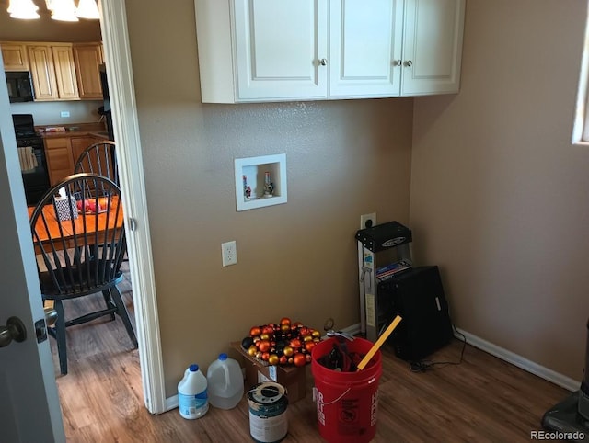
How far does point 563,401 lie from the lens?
85.5 inches

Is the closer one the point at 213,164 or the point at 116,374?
the point at 213,164

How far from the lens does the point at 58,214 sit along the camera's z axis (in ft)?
8.23

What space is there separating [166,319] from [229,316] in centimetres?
33

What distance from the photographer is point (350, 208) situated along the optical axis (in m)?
2.72

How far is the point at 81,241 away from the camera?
2703 millimetres

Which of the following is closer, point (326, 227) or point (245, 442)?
point (245, 442)

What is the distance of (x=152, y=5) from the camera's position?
1859 mm

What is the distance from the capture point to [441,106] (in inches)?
106

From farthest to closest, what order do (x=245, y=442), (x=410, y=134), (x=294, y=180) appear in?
(x=410, y=134), (x=294, y=180), (x=245, y=442)

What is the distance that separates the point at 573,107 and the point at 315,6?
1.23 meters

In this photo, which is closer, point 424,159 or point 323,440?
point 323,440

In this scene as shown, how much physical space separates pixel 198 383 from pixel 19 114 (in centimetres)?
607

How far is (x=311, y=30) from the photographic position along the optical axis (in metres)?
1.95

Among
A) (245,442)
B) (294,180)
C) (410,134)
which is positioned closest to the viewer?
(245,442)

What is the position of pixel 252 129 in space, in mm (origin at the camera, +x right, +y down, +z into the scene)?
(-195, -432, 2230)

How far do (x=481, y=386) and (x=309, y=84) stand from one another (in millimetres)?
1712

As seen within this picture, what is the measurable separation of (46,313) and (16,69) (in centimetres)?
649

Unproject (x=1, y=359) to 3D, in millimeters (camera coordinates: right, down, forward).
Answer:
(-722, 341, 1178)

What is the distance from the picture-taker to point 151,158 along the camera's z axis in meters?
1.98

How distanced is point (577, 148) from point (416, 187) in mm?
959

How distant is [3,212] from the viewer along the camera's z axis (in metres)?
1.05

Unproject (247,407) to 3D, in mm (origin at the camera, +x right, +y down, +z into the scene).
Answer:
(-228, 898, 2303)
